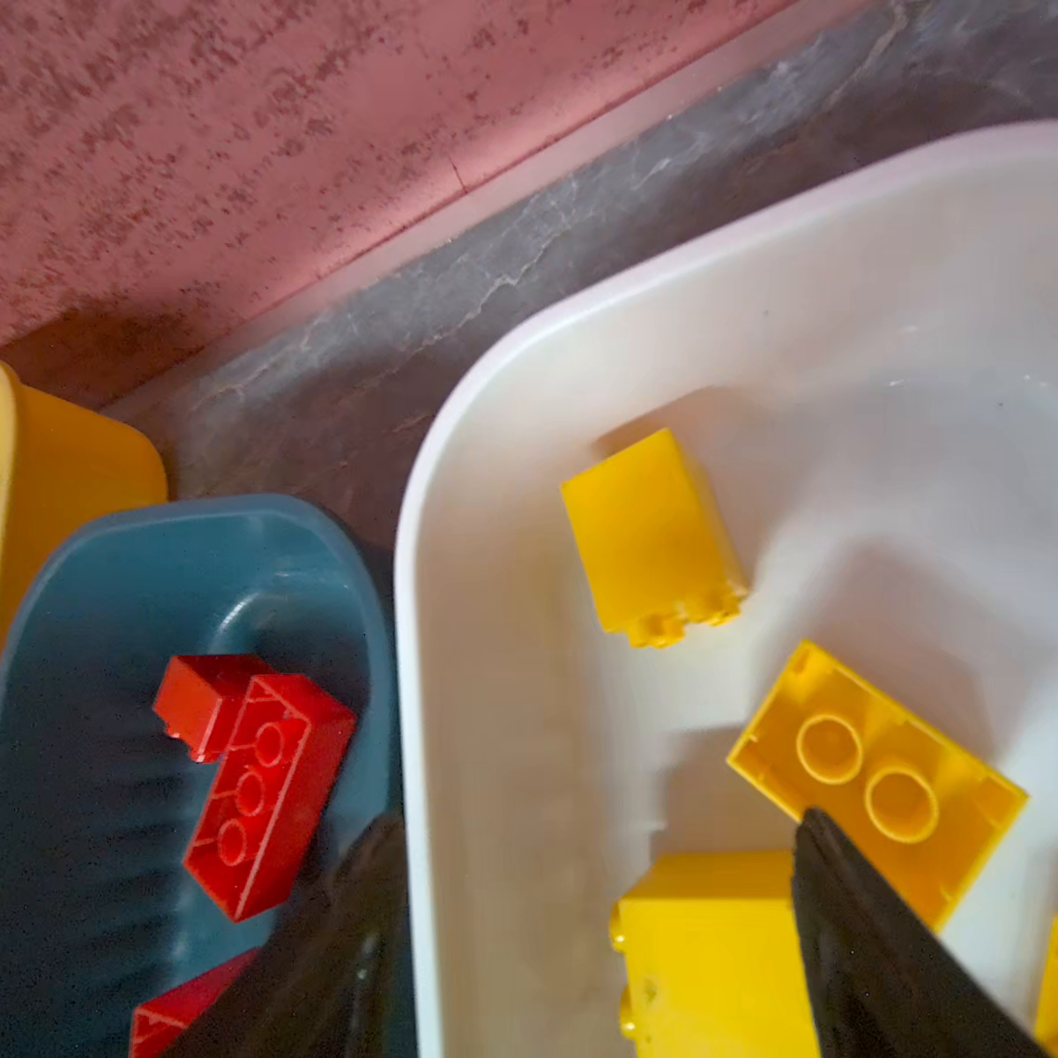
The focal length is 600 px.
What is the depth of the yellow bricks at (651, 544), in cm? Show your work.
Actual size ~ 4.4 cm
Opposite edges: (616, 453), (684, 630)
Size in pixels = sqrt((684 - 616)**2 + (630 - 453)**2) = 190 px
Depth = focal length * actual size / size in pixels = 600 * 4.4 / 190 = 13.9 cm
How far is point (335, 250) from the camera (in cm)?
27.7
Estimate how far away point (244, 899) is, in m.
0.185
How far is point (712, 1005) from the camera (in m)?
0.120
